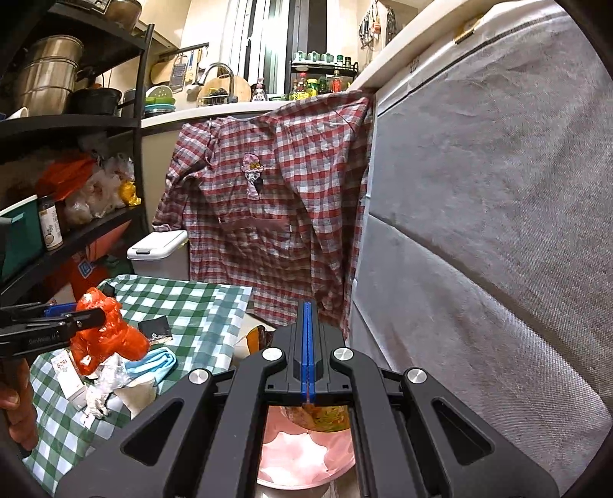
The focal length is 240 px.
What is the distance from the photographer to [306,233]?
59.8 centimetres

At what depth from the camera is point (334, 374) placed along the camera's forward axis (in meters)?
0.07

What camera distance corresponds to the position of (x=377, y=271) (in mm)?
392

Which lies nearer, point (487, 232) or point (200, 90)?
point (487, 232)

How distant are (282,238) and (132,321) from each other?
1.591 feet

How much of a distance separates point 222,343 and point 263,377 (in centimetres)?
37.7

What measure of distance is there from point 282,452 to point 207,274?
2.636 ft

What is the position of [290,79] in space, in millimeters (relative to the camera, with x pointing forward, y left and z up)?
(1186, 103, 1081)

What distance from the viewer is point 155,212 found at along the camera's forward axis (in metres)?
0.85

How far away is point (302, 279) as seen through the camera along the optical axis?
2.487 feet

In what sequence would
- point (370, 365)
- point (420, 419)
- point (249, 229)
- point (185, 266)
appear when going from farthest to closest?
point (185, 266), point (249, 229), point (370, 365), point (420, 419)

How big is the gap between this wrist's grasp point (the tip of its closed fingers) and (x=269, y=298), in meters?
0.76

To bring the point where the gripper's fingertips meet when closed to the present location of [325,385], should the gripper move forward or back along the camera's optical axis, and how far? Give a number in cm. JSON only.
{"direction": "back", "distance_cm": 6.0}

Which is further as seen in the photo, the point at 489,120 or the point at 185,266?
the point at 185,266

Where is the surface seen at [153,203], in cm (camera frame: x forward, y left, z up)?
(83.3, 65.1, 20.1)

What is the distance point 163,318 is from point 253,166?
20.41 inches

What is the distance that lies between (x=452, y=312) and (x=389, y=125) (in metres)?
0.31

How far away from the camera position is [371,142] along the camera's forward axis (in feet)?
1.47

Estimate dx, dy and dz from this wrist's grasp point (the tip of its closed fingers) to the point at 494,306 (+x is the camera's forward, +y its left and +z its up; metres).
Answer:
(0.000, -0.138, -0.004)

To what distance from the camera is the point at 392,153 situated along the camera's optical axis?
1.083ft

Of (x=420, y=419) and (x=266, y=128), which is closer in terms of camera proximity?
(x=420, y=419)

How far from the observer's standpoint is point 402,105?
0.27 metres

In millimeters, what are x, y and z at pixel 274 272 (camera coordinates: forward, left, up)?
(814, 113, -74)

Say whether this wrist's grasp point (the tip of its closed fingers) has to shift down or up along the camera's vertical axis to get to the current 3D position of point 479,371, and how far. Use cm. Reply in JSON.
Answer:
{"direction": "down", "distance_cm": 5.9}

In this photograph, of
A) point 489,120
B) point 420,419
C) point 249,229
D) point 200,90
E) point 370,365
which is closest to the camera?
point 420,419

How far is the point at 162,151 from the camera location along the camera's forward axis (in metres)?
0.75

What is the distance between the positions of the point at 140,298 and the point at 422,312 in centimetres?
61.0
